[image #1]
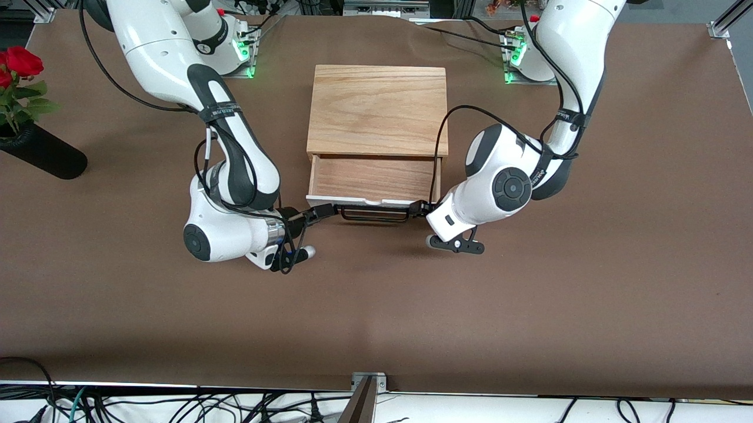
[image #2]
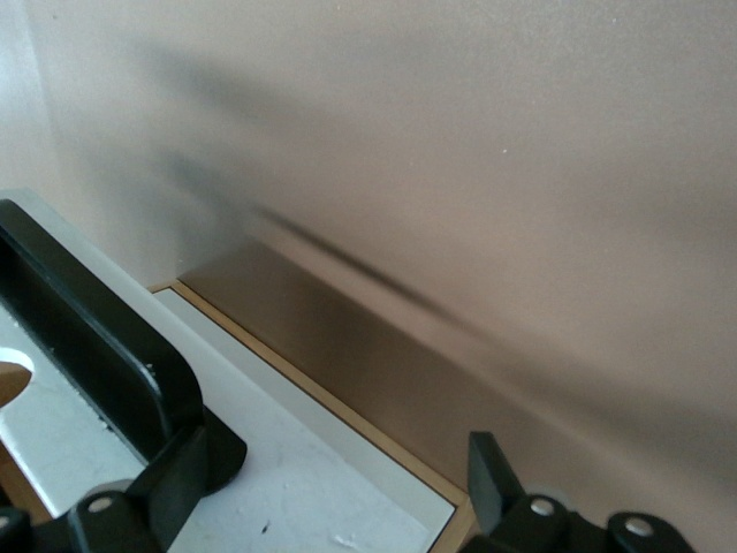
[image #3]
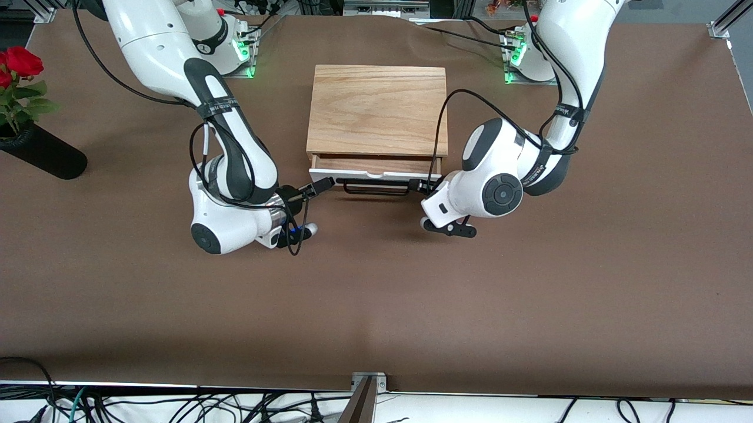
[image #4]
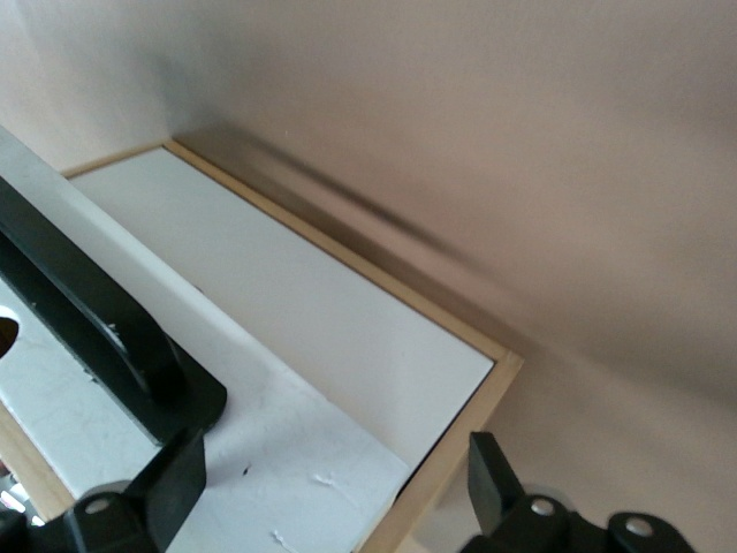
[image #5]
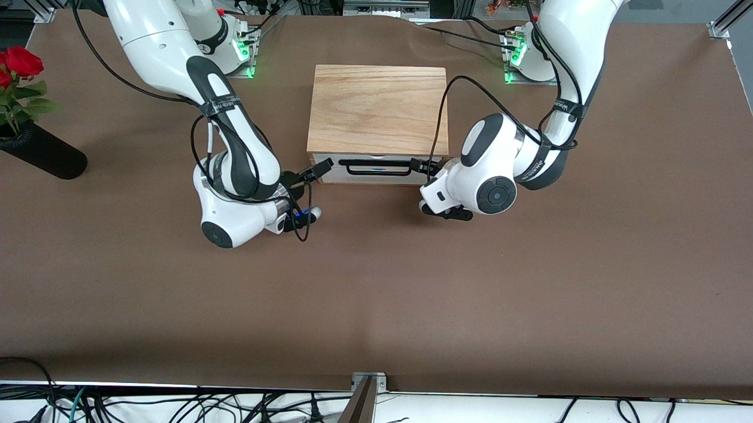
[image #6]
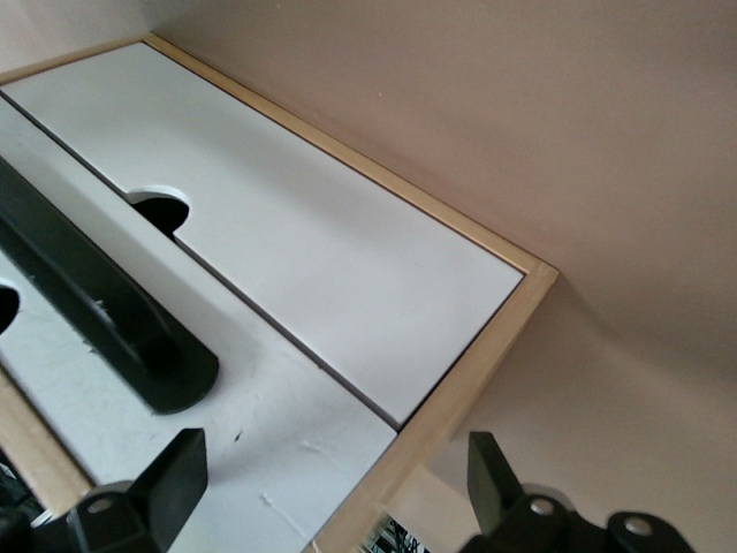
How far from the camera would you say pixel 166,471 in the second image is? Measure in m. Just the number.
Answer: 0.122
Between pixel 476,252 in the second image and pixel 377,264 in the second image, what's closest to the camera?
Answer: pixel 476,252 in the second image
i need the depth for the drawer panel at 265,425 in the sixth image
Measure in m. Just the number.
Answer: 0.159
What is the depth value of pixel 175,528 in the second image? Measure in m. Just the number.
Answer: 0.126
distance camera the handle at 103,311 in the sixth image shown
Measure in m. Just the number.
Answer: 0.161
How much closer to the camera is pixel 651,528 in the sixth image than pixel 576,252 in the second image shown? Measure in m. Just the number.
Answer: 0.103
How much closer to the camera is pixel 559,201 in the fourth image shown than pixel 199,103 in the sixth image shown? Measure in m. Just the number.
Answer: 0.089
